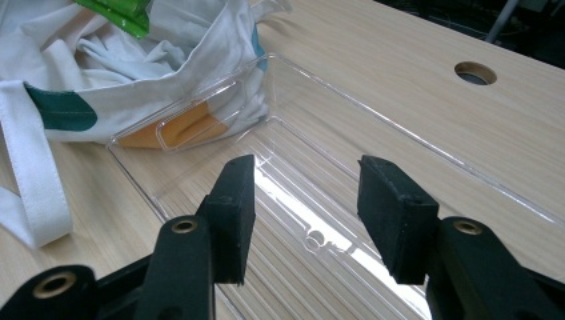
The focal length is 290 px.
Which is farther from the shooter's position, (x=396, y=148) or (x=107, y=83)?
(x=107, y=83)

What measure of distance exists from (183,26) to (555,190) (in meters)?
0.414

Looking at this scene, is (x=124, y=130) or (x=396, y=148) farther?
(x=396, y=148)

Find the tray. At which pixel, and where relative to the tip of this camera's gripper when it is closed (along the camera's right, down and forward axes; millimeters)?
(428,160), offset (133, -6, 167)

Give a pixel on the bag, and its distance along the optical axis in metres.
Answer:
[121, 68], 0.329 metres

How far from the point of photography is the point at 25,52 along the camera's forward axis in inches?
12.08

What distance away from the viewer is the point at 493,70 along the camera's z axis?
36.7 cm

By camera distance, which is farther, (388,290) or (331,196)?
(331,196)

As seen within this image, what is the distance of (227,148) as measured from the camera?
290 mm

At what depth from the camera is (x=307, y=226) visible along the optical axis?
0.238m

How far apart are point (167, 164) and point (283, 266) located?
148 mm

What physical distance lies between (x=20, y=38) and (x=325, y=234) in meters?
0.377

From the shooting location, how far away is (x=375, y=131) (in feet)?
0.993

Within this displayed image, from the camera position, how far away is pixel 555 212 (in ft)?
0.800

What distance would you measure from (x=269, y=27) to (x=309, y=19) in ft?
0.217

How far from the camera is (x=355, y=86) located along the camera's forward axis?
0.349 m

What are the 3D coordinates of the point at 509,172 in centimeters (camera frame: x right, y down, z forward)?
(21.4, 1.2, 27.0)

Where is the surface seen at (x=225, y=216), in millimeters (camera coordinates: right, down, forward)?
(-13, 14, 69)

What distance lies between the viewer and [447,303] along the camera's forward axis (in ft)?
0.211
